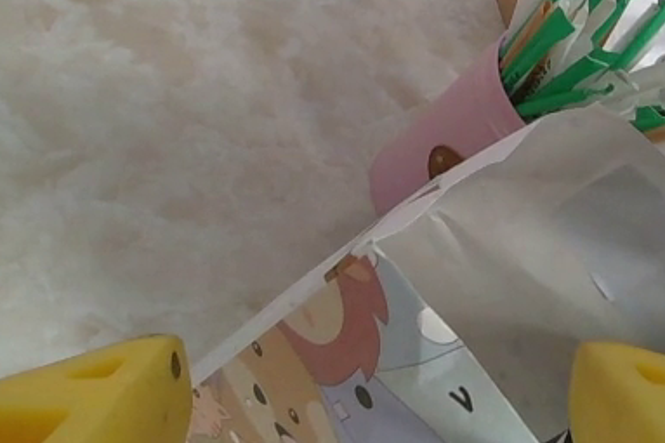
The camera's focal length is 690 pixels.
the pink holder seen at (447, 132) sideways correction: Right: 4.2 cm.
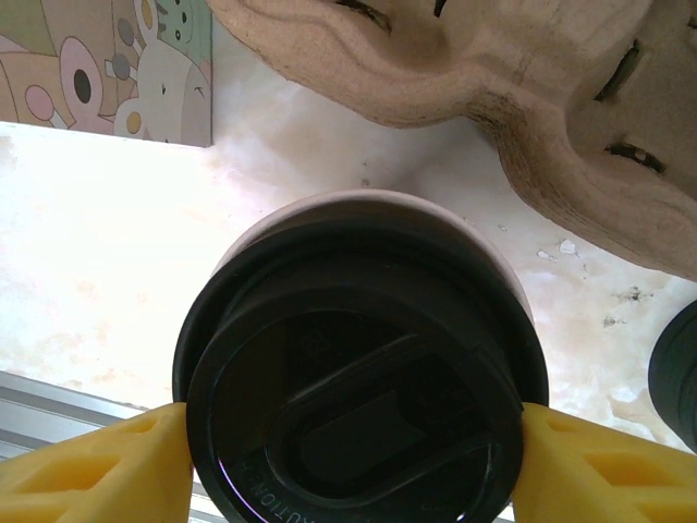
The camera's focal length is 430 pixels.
the pulp cup carrier seen at (490, 87) sideways correction: Right: 3.7 cm.
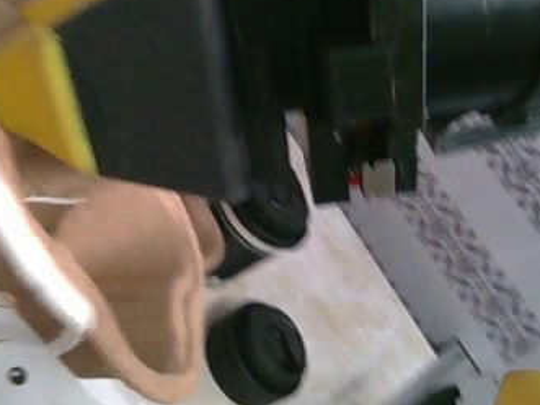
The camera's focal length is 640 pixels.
the takeout coffee seen at (265, 226) sideways correction: Right: 4.8 cm.
